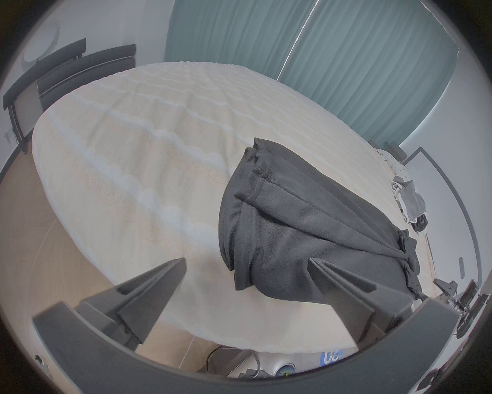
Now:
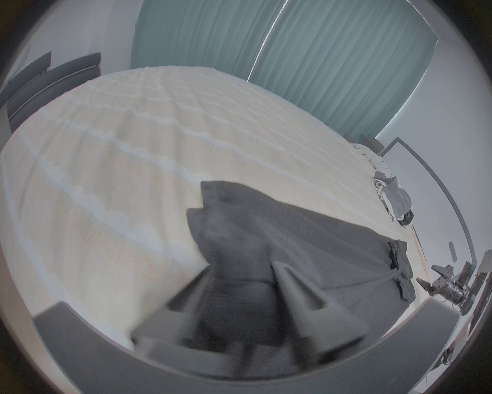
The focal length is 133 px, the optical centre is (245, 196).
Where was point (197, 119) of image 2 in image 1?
[242, 105]
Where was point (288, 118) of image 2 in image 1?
[314, 116]
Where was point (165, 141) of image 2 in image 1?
[223, 116]
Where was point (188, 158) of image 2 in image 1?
[240, 128]
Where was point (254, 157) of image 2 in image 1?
[285, 136]
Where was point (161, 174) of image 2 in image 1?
[223, 133]
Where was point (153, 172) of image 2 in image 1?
[218, 131]
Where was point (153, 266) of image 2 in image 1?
[220, 178]
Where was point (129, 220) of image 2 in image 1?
[204, 152]
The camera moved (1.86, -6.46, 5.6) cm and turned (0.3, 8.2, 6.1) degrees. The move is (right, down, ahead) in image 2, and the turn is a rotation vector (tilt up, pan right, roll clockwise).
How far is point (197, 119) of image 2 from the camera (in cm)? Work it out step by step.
Same point in image 1: (242, 105)
Lens distortion: too large to triangulate
Depth by eye ≈ 20.3 cm
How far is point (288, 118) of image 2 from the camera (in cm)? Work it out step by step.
Same point in image 1: (314, 116)
Lens distortion: too large to triangulate
Depth by eye ≈ 46.3 cm
